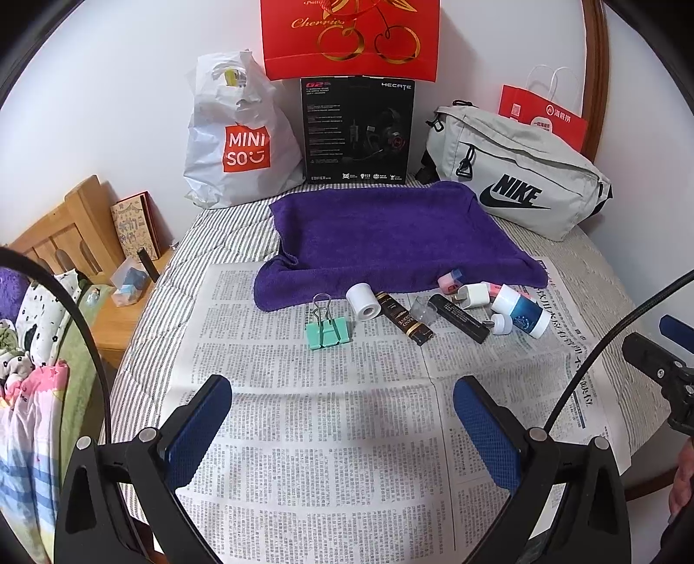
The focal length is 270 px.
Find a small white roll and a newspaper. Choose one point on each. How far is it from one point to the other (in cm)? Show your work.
Small white roll: at (362, 300), depth ≈ 27.9 cm
Newspaper: at (341, 453), depth ≈ 19.3 cm
Offset in the image plane ≈ 12.7 cm
Depth offset = 27.9 - 19.3 = 8.6 cm
Distance = sqrt(offset in the image plane^2 + depth offset^2) = sqrt(12.7^2 + 8.6^2) = 15.3 cm
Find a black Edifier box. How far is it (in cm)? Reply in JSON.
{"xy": [358, 120], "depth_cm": 41.6}
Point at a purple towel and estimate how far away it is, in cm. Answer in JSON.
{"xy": [394, 239], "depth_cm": 38.0}
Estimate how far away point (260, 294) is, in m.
0.293
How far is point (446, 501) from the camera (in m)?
0.160
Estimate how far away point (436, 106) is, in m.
0.451
